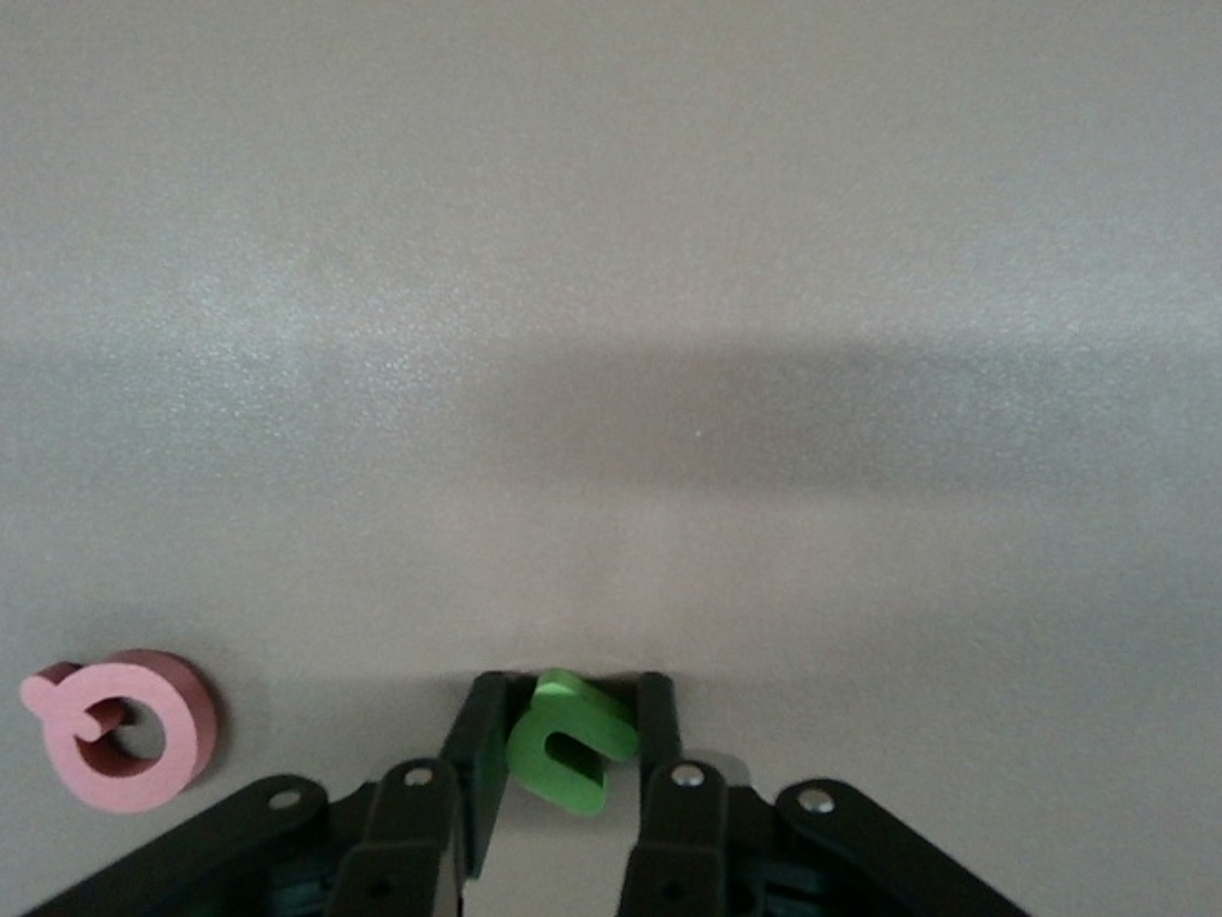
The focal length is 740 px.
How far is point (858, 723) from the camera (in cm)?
15.9
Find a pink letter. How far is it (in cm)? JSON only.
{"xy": [125, 726], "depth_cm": 15.9}
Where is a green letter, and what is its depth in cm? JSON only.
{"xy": [571, 738], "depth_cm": 16.0}
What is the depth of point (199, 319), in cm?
15.1
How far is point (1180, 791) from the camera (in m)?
0.160
